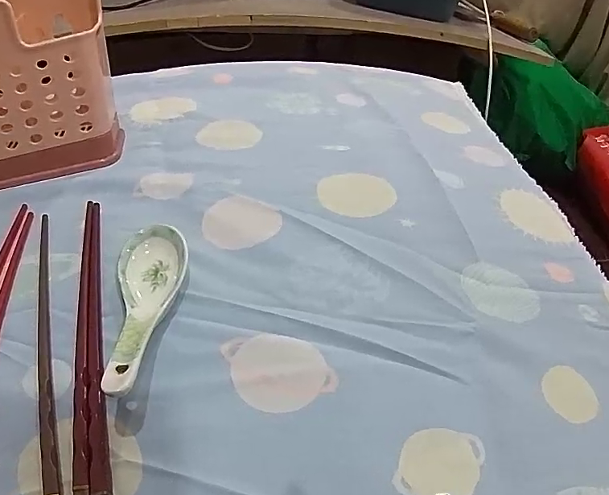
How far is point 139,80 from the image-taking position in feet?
1.61

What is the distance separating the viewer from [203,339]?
0.22 meters

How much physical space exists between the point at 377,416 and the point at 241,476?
6.3 centimetres

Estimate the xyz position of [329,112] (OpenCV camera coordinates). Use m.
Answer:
(0.025, -0.122, 0.437)

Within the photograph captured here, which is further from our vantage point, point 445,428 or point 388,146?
point 388,146

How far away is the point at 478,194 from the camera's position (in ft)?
1.15

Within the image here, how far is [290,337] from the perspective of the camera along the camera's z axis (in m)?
0.23

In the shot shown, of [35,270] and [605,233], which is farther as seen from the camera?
[605,233]

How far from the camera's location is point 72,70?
30.4cm

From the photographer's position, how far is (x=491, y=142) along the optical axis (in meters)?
0.44

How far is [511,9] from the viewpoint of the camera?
3.504 ft

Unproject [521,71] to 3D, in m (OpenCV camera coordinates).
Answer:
(0.415, -0.352, 0.847)

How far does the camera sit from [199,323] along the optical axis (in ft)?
0.76

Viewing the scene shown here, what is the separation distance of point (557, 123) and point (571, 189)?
143 millimetres

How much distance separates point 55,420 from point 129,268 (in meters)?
0.10

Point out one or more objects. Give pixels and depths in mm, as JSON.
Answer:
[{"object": "white ceramic spoon", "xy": [147, 294], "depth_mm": 242}]

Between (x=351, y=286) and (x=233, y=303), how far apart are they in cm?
6.2

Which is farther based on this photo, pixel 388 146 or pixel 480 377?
pixel 388 146
